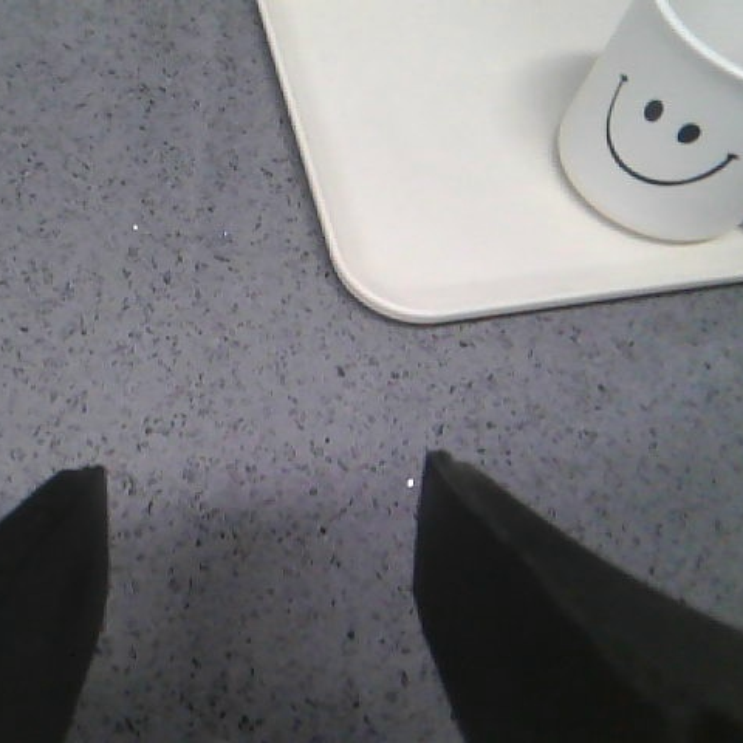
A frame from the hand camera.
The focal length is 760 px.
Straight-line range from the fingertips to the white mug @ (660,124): 241 mm.
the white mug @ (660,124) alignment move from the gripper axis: 145 mm to the right; 47 mm up.
